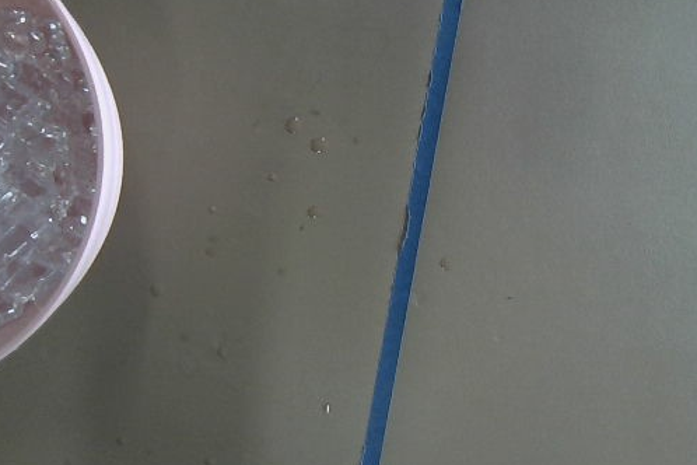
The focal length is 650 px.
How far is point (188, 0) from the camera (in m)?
0.34
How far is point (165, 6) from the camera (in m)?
0.34
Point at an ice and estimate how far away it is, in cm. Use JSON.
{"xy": [21, 111], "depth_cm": 30.0}
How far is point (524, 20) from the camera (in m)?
0.35
